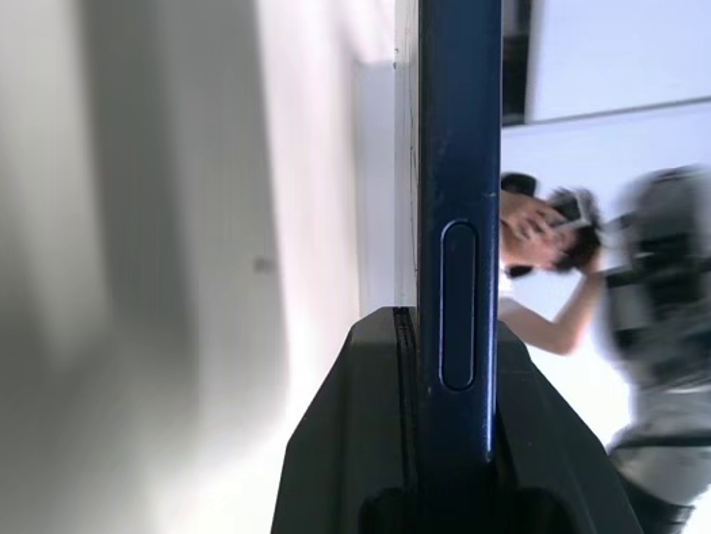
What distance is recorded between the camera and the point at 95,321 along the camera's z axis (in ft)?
0.318

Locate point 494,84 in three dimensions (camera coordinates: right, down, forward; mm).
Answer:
(16, -21, 61)

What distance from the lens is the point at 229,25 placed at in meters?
0.158

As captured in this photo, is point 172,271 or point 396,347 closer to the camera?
point 396,347

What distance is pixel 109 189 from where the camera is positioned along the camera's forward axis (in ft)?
0.339

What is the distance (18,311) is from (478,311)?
0.069 metres

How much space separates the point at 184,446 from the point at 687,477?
310 millimetres

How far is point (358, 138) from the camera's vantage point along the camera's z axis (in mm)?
298

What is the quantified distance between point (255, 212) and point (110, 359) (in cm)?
7.4

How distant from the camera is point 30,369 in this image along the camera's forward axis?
8.4 centimetres

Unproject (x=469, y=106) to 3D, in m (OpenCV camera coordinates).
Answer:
(0.013, -0.018, 0.061)

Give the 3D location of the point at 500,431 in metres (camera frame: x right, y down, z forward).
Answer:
(0.018, 0.021, 0.067)

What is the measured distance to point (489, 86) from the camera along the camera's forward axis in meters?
0.061

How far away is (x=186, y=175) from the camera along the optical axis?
0.129m

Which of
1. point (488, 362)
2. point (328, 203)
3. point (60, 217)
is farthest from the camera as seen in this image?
point (328, 203)

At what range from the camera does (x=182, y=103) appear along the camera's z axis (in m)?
0.131

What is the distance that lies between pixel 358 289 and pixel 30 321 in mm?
219

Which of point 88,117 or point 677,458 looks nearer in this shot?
point 88,117

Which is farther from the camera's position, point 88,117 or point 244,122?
point 244,122

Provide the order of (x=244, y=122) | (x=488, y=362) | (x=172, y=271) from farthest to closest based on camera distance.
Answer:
(x=244, y=122) → (x=172, y=271) → (x=488, y=362)

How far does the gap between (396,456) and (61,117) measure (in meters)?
0.080

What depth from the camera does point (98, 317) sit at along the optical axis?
0.098 meters

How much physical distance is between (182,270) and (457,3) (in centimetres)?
8.7
